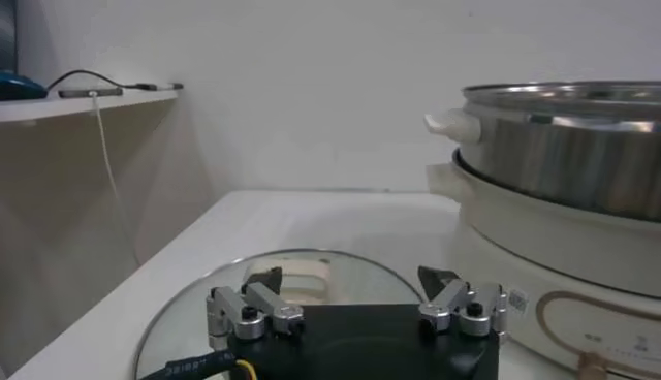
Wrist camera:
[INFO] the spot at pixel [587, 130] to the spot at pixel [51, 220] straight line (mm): 1045
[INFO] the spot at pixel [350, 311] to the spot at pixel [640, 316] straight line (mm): 217
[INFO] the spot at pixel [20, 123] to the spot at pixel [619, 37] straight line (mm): 865
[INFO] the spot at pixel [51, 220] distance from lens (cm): 81
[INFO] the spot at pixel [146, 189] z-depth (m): 0.76
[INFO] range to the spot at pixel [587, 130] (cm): 22
